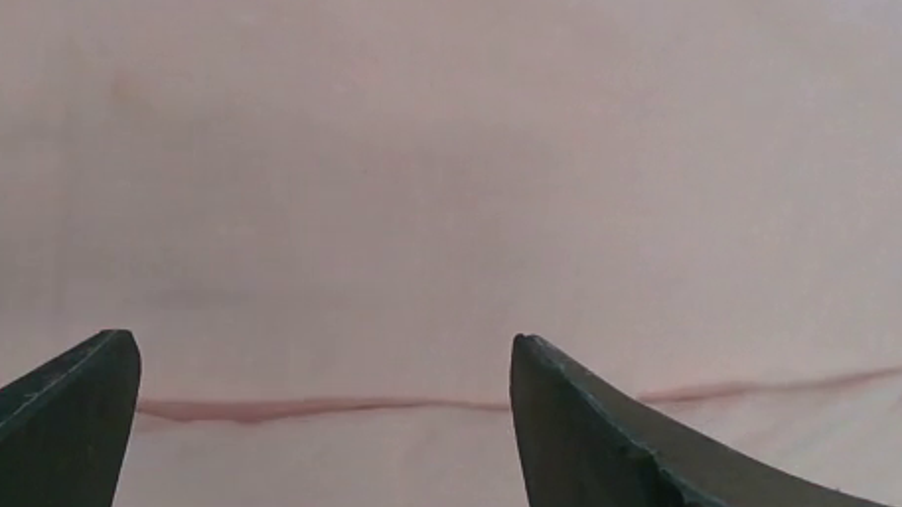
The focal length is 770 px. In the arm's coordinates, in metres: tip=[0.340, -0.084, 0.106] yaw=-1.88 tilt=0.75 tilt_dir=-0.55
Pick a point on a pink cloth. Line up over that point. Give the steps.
Pink cloth: pixel (379, 58)
Going straight down, the gripper lands at: (266, 265)
Gap right in the picture ≈ 0.036 m
Gap up in the picture ≈ 0.065 m
Picture right, in the arm's axes = (cos(yaw), sin(yaw)) = (cos(-1.88), sin(-1.88)) = (-0.304, -0.953)
Picture up, in the arm's axes = (-sin(yaw), cos(yaw)) = (0.953, -0.304)
Move = gap right · picture right + gap up · picture up = 0.036 · (-0.304, -0.953) + 0.065 · (0.953, -0.304) = (0.051, -0.054) m
New position = tip + move = (0.340, -0.084) + (0.051, -0.054) = (0.391, -0.138) m
Length of the move = √(0.051² + (-0.054)²) = 0.074 m
Lined up before moving (within 0.02 m)? 0.074 ≥ 0.02, so no
